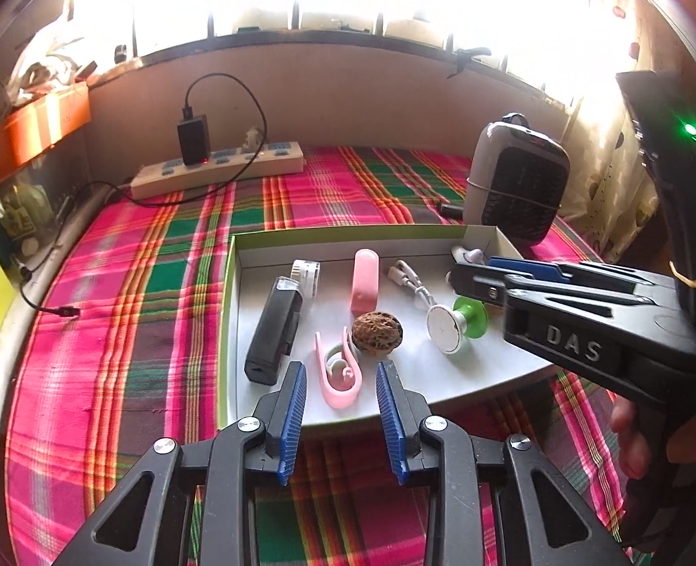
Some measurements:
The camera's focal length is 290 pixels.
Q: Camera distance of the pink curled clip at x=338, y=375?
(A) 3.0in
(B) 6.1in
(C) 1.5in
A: B
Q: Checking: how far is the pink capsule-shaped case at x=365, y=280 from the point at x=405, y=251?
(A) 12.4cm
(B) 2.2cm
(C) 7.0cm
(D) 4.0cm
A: C
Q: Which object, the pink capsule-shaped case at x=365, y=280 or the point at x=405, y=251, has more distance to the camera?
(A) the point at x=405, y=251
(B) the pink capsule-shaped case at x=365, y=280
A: A
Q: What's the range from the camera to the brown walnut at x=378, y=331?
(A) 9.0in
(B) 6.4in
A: B
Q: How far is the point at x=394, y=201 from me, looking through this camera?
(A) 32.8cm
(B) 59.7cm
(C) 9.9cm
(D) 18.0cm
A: A
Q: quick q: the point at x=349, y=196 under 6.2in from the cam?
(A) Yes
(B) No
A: B
